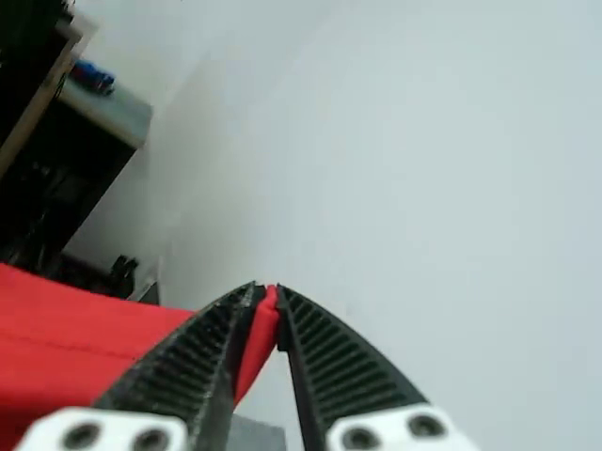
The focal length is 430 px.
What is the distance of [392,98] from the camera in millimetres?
749

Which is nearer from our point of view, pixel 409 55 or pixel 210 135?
pixel 409 55

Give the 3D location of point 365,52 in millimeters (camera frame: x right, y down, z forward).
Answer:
(136, -329, 839)

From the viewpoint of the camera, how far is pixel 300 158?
894 millimetres

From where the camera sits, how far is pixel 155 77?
1.283 metres

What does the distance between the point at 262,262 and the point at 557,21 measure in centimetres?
63.3

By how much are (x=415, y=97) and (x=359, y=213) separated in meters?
0.214

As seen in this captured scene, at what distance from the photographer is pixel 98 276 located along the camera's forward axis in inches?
53.99

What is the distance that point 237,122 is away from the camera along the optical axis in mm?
1112

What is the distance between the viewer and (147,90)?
129.0 cm

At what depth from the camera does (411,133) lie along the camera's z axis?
2.276 ft

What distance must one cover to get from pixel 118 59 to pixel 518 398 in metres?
1.267

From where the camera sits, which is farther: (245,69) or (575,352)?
(245,69)

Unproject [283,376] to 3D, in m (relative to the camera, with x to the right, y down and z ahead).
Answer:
(-0.021, 0.270, 0.738)

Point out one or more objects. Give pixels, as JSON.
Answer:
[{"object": "red shirt", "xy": [76, 339]}]

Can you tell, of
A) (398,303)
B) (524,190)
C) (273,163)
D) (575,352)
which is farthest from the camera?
(273,163)

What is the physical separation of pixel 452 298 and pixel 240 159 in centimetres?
66.0

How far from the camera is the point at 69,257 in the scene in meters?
1.376
